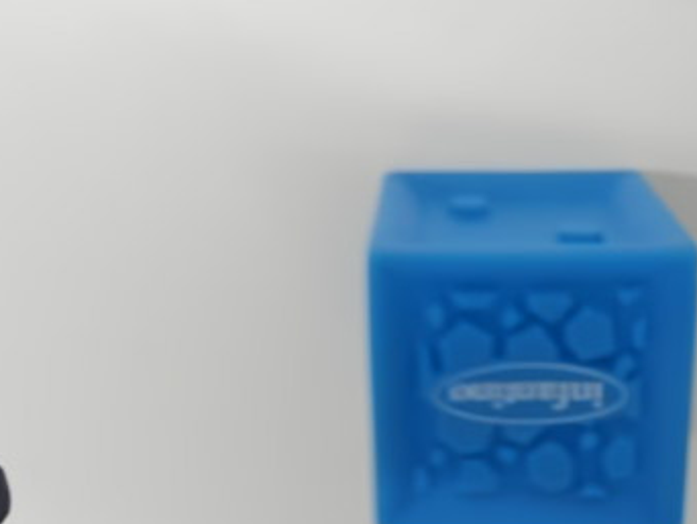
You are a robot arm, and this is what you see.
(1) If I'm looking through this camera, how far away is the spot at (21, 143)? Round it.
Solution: 22 cm
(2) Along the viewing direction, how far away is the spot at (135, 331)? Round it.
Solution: 23 cm
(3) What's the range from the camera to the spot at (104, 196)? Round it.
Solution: 22 cm
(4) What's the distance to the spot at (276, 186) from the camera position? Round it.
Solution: 22 cm
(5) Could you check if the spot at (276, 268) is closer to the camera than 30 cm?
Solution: yes
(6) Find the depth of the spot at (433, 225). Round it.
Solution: 18 cm
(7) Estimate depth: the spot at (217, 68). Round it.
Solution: 21 cm
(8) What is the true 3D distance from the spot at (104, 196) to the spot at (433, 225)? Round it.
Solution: 8 cm
